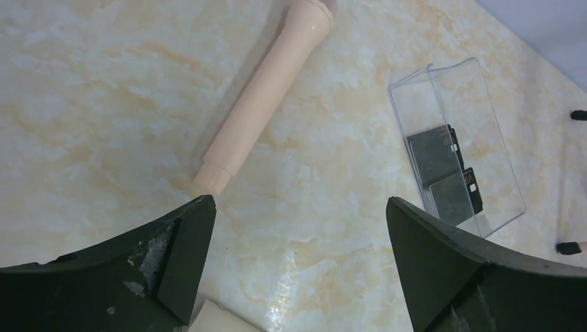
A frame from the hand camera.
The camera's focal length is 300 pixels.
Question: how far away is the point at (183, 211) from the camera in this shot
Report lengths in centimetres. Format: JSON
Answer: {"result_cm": 11.8}

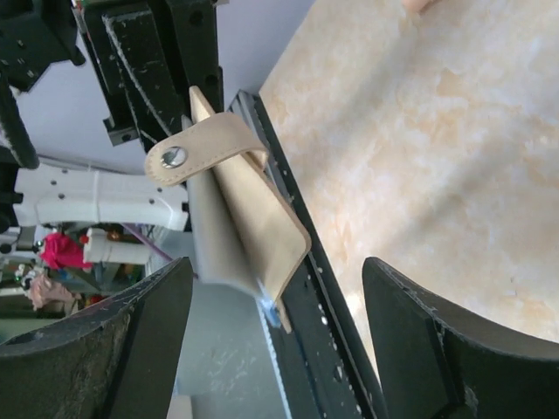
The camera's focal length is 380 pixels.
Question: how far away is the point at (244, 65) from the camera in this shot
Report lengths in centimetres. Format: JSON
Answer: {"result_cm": 73.1}

